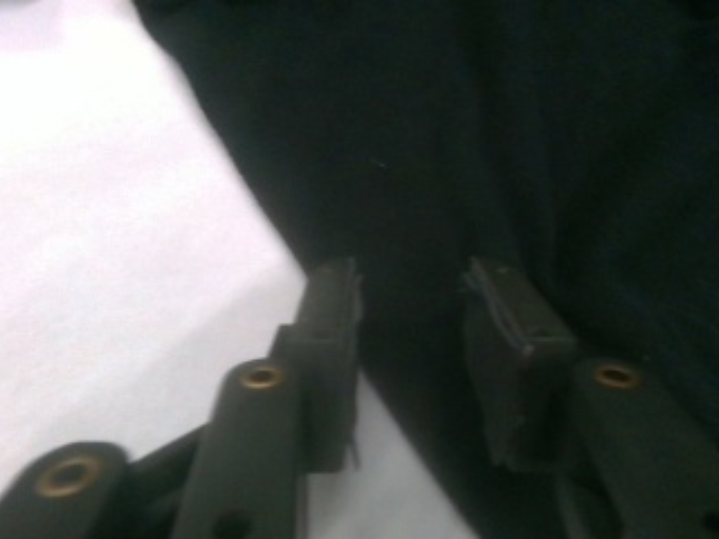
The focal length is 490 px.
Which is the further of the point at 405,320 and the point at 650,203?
the point at 650,203

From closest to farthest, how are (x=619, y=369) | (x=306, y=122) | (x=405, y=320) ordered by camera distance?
1. (x=619, y=369)
2. (x=405, y=320)
3. (x=306, y=122)

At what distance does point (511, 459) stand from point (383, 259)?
0.052 metres

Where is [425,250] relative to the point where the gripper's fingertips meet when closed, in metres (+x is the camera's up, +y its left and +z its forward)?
(0.011, -0.004, 0.003)

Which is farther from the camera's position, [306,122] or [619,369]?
[306,122]

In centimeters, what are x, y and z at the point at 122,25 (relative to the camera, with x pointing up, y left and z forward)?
(6.9, 6.7, 13.6)

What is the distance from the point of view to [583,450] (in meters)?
0.066

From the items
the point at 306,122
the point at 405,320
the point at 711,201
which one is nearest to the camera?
the point at 405,320

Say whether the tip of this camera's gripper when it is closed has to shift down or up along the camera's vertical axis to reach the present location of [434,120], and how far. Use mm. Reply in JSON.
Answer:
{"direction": "up", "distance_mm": 49}

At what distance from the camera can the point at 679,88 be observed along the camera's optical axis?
17.1 centimetres

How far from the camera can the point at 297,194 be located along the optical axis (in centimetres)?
11.7

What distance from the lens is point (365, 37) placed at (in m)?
0.149

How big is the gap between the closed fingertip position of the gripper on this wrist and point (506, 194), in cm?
4.3

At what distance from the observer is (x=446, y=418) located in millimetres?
97

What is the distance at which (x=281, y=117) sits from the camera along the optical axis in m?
0.126

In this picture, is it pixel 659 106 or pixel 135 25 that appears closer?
pixel 135 25

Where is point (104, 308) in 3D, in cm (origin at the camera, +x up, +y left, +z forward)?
(-0.9, 6.0, 11.4)

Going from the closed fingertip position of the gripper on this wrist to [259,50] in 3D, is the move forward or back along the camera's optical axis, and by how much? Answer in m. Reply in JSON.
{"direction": "forward", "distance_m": 0.022}

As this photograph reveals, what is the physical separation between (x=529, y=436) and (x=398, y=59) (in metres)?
0.116

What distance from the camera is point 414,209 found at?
0.120 m

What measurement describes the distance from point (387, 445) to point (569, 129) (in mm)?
118

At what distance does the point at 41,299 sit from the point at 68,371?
0.060 feet

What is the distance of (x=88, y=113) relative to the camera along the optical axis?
0.414 feet

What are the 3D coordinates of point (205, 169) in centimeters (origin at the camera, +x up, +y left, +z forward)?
(2.3, 3.6, 11.4)

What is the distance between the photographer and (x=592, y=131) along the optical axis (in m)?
0.158

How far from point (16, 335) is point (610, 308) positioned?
140 millimetres
